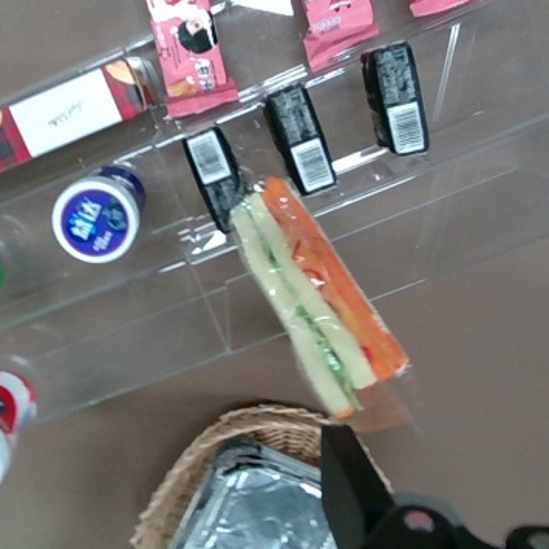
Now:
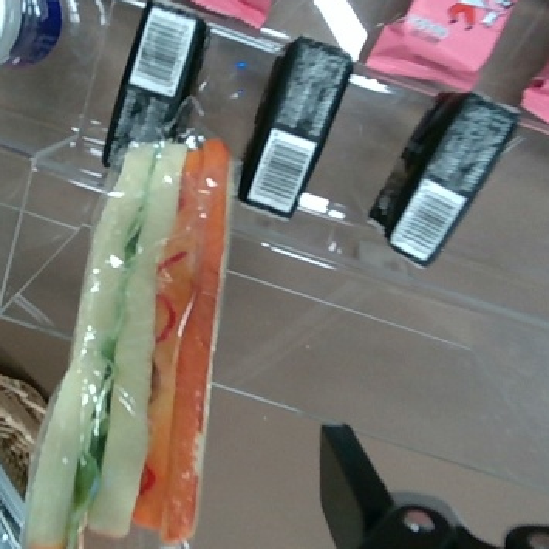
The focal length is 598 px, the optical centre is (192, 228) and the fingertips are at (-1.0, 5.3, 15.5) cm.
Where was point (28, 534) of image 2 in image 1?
[332, 409]
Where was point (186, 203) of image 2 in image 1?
[280, 218]
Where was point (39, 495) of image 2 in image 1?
[323, 390]
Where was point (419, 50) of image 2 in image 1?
[332, 37]
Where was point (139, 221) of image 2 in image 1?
[266, 244]
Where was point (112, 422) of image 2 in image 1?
[329, 339]
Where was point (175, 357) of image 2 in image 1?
[334, 290]
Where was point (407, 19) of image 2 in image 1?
[312, 28]
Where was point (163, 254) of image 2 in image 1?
[289, 250]
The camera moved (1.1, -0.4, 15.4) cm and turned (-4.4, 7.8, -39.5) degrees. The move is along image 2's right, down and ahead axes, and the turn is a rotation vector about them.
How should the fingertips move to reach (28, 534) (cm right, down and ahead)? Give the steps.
In image 1: (332, 409)
Lens distortion: small
With the camera's turn undone = (332, 409) rotated by (4.4, -7.8, 39.5) degrees = (126, 381)
Parallax in y = 381 - 534 = -153 px
Pixels from centre = 381 - 228 = 153 px
Depth = (focal length × move down - pixels from centre × move ahead) / parallax = (598 × (-0.4) - 153 × 15.4) / (-153) = (-239.2 - 2356.2) / (-153) = -2595.4 / (-153) = 17.0 cm
Right of the camera = (x - centre x) × depth / focal length = (28 - 192) × 17.0 / 598 = -4.7 cm
Down from the camera = (y - centre y) × depth / focal length = (534 - 228) × 17.0 / 598 = 8.7 cm
Offset = (right, down, depth) - fingertips = (-4.7, 8.7, 17.0) - (-1.0, 5.3, 15.5) = (-3.7, 3.4, 1.5) cm
If I closed now, would that point be between the fingertips? no
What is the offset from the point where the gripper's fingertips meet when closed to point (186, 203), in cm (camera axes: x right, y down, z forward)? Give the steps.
In image 1: (280, 218)
Lens distortion: small
With the camera's turn undone = (280, 218) rotated by (4.4, -7.8, 39.5) degrees = (206, 207)
Parallax in x = 206 - 186 = 20 px
Pixels from centre = 206 - 192 = 14 px
Depth = (focal length × move right - pixels from centre × move ahead) / parallax = (598 × 1.1 - 14 × 15.4) / 20 = (657.8 - 215.6) / 20 = 442.2 / 20 = 22.1 cm
Right of the camera = (x - centre x) × depth / focal length = (186 - 192) × 22.1 / 598 = -0.2 cm
Down from the camera = (y - centre y) × depth / focal length = (203 - 228) × 22.1 / 598 = -0.9 cm
Offset = (right, down, depth) - fingertips = (-0.2, -0.9, 22.1) - (-1.0, 5.3, 15.5) = (0.8, -6.2, 6.6) cm
If I closed now, would that point be between the fingertips? no
